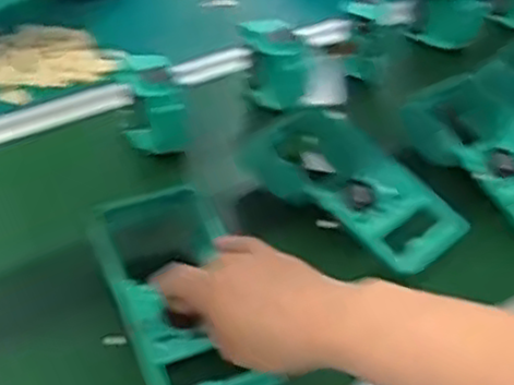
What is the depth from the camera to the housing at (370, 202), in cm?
66.5
